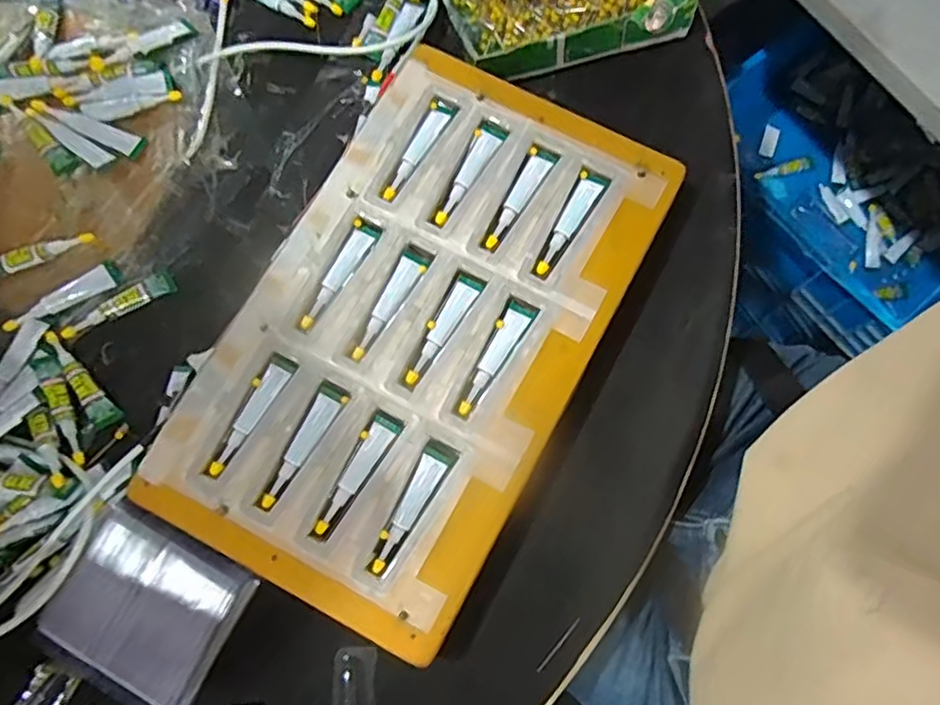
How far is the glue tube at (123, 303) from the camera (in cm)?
46.7
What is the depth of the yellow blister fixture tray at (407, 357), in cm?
43.8
